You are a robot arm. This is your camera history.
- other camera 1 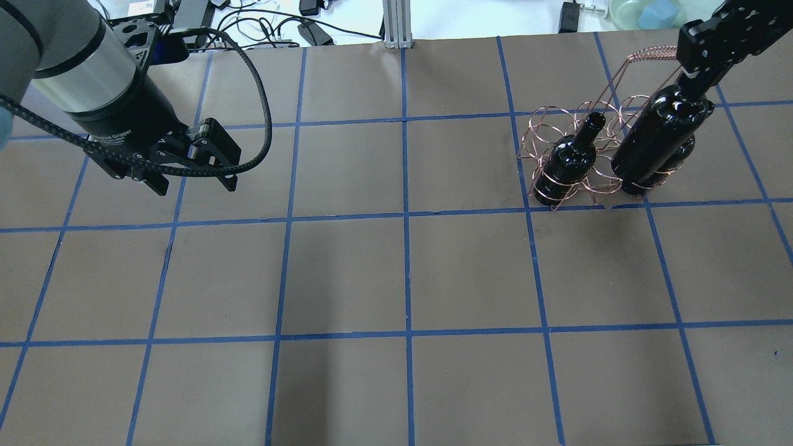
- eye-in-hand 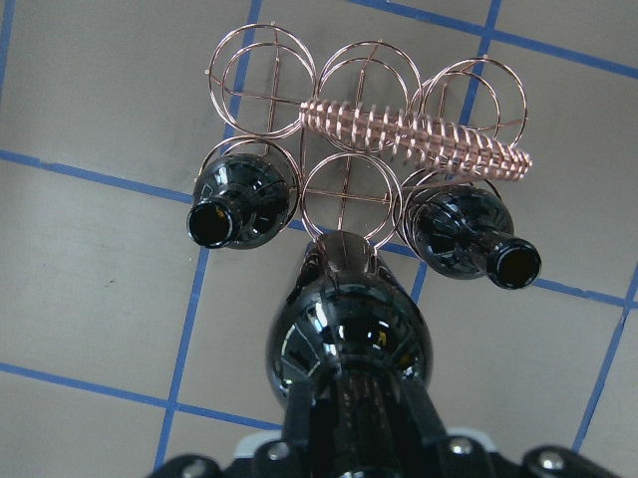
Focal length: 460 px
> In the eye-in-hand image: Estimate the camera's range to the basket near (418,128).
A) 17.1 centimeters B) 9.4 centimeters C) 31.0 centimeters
A)
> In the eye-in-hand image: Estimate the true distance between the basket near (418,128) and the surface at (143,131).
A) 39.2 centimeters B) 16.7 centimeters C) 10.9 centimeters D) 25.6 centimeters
A)
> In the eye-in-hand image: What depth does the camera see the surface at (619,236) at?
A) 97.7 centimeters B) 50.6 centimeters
B)
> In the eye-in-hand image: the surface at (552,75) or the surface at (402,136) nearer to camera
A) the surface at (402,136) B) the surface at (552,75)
A)
